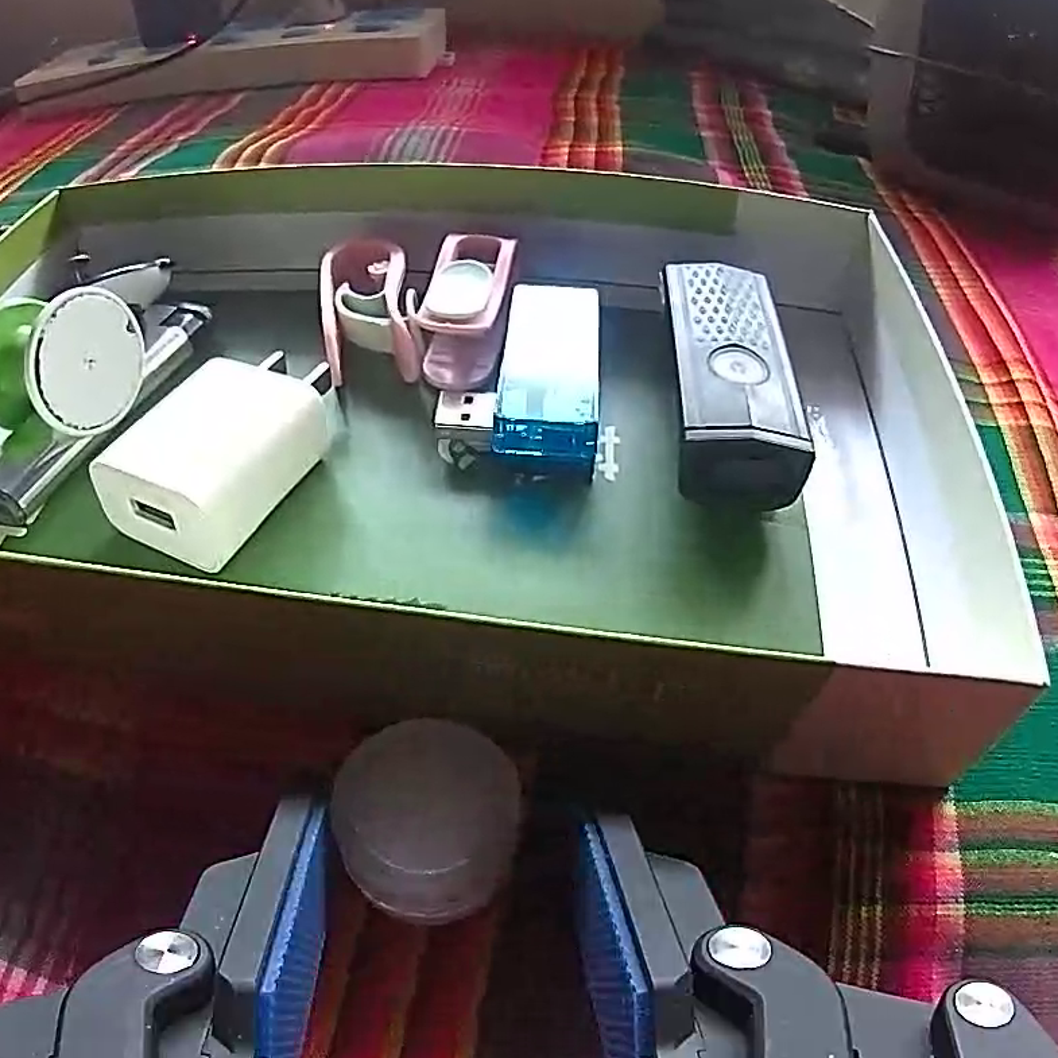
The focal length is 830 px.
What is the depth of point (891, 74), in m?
0.255
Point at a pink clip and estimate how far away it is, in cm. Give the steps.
Position in the image: (465, 291)
Endpoints: (421, 305), (503, 318)
Span in pixels = sqrt((503 - 421)**2 + (318 - 305)**2) = 83 px
Physical span ~ 1.9 cm
Distance from the camera = focal length * physical span / span in pixels = 830 * 1.9 / 83 = 19.0 cm
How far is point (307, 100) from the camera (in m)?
0.356
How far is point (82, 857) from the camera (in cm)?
12.6
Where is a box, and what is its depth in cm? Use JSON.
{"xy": [848, 632], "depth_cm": 14.6}
